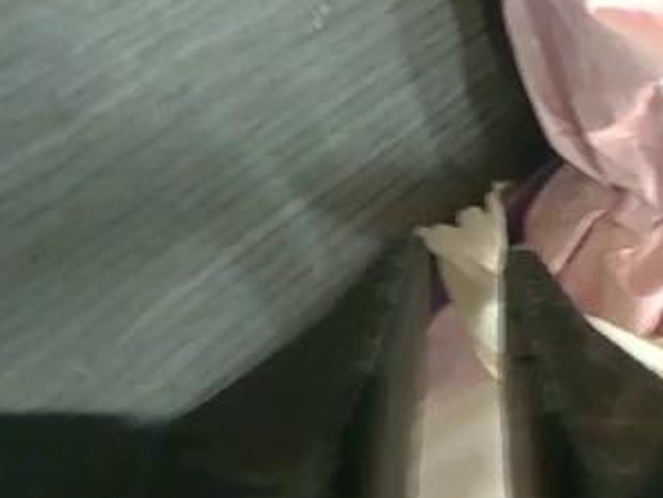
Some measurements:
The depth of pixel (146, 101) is 0.160 meters.
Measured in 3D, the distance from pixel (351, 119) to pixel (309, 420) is 0.110 meters.
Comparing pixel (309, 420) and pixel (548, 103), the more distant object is pixel (548, 103).
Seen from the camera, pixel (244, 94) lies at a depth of 0.170 meters.
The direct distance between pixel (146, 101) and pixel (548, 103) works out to 0.073 meters.
